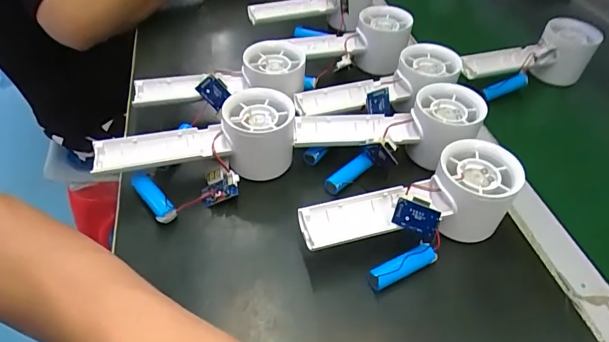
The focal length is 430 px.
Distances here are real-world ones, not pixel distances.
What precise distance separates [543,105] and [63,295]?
53.9 cm

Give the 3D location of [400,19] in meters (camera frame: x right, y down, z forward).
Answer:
(0.108, -0.171, 0.480)

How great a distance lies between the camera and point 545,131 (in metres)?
0.546

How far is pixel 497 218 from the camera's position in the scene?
0.320 meters

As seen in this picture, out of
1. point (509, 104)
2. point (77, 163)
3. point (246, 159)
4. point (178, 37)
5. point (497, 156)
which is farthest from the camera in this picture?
point (77, 163)

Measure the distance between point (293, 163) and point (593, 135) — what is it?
419mm

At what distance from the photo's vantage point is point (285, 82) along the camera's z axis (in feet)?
1.314

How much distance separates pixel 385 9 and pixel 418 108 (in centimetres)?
17.7

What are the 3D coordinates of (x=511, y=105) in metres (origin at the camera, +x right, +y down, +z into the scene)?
(0.251, -0.079, 0.517)

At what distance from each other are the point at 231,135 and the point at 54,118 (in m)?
0.498

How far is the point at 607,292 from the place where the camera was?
29.9 cm

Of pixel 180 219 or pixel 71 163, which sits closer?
pixel 180 219

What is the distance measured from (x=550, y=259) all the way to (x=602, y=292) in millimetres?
37

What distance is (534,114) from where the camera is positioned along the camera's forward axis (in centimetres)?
53.0

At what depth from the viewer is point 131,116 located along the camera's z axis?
0.397 metres

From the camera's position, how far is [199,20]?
60.0 cm

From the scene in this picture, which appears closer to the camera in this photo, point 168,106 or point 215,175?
point 215,175

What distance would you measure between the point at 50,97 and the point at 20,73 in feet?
0.181

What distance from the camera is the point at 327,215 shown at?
0.308m

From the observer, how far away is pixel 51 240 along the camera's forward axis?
25.3 cm

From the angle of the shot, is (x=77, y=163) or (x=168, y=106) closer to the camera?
(x=168, y=106)

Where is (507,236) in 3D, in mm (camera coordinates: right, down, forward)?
(154, 50, 324)

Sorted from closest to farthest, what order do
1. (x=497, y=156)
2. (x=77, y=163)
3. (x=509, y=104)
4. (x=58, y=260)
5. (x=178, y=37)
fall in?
1. (x=58, y=260)
2. (x=497, y=156)
3. (x=509, y=104)
4. (x=178, y=37)
5. (x=77, y=163)
